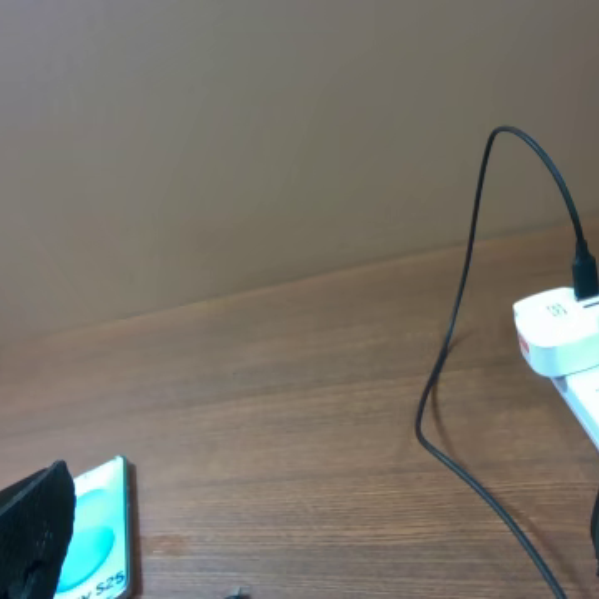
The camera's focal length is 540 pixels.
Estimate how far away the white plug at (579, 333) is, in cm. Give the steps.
Real span ~ 5.1 cm
Opposite edges: (569, 288), (588, 368)
Apparent span = sqrt((588 - 569)**2 + (368 - 288)**2) = 82 px
Distance = focal length * real span / apparent span = 540 * 5.1 / 82 = 33.6 cm
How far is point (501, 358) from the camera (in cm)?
40.5
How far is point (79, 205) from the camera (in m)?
0.689
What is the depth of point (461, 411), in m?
0.370
